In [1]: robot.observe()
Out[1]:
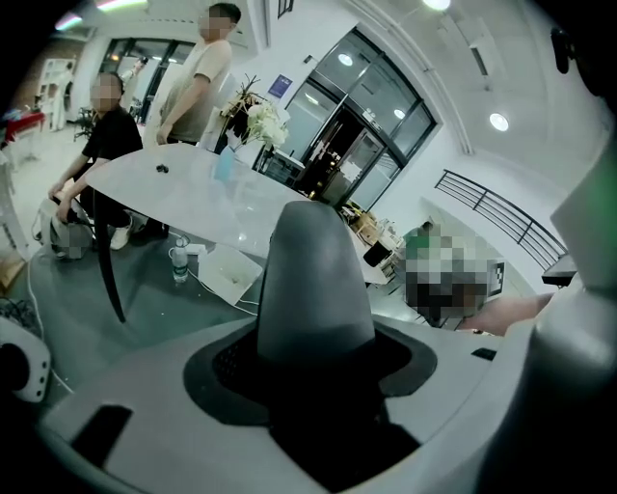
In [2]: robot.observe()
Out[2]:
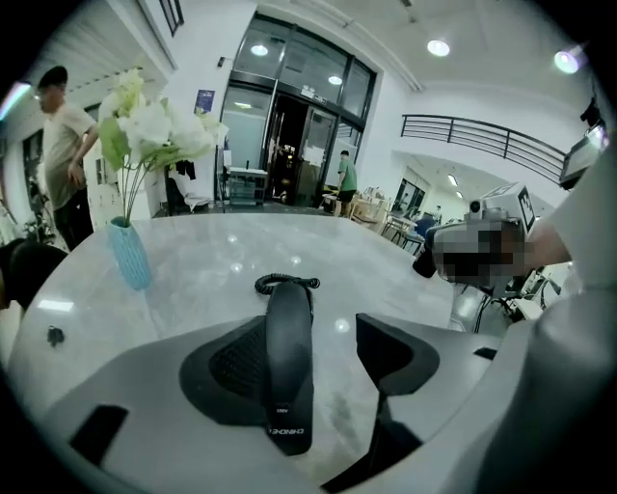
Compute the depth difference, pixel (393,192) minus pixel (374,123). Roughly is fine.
It's 129 cm deeper.
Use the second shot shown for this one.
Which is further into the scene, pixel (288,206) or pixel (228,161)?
Pixel (288,206) is farther.
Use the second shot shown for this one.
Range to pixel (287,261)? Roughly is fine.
Its depth is about 34 cm.
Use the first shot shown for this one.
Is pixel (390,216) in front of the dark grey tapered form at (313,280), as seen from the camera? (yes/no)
no
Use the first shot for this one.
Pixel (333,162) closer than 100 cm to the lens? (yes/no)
no
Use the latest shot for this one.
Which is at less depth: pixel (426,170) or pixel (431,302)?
That would be pixel (431,302).
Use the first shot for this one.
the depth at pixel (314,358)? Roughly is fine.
Roughly 7 cm.
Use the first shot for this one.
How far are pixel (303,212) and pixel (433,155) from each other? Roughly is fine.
About 550 cm apart.
